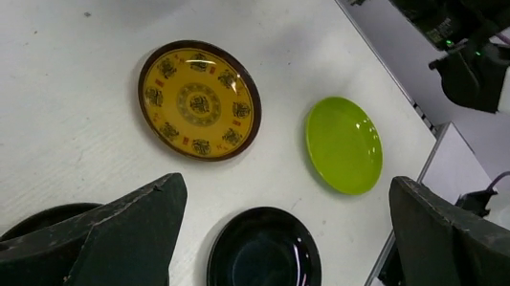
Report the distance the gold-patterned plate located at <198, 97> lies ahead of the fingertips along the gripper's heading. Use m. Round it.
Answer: 0.24
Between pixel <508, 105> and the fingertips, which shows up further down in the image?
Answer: the fingertips
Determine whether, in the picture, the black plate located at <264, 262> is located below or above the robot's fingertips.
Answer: below
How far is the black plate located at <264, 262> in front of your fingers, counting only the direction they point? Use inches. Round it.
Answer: 3
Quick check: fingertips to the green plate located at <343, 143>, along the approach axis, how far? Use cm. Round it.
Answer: 28
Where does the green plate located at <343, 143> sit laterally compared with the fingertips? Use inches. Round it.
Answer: 3 to the right
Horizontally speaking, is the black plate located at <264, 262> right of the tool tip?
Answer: no
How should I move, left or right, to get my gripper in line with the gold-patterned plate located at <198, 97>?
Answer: left
